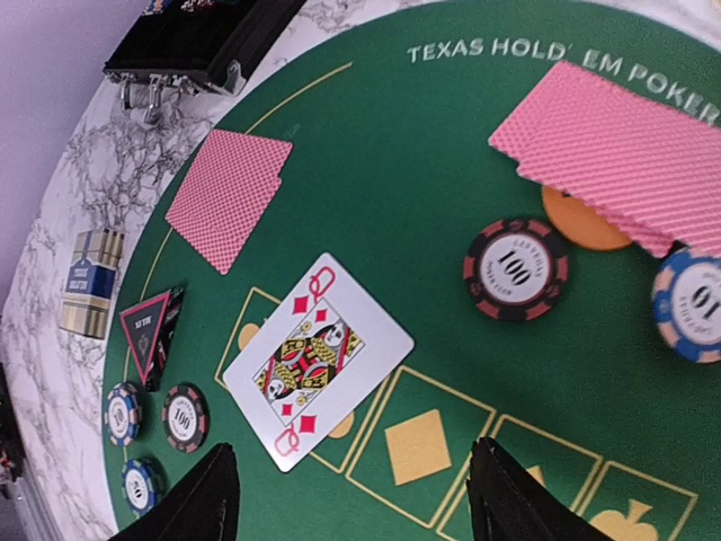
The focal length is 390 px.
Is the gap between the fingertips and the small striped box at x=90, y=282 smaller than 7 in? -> Nope.
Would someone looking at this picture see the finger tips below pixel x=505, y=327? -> Yep.
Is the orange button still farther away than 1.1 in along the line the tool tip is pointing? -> Yep.
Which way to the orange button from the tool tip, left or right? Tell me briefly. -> That's right.
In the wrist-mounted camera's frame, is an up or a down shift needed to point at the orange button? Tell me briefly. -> Nudge it up.
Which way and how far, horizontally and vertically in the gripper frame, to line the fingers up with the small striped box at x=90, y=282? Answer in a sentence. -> It's 8.2 in left and 1.5 in down in the gripper's frame.
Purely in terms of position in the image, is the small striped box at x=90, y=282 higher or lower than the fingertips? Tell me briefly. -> The small striped box at x=90, y=282 is higher in the image.
